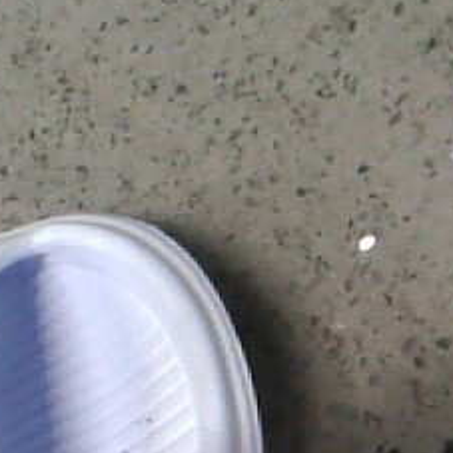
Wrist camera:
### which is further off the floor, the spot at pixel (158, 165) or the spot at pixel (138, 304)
the spot at pixel (138, 304)

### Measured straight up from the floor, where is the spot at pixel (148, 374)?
0.8 inches

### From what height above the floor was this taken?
6.6 inches

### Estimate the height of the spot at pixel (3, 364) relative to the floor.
1.1 inches

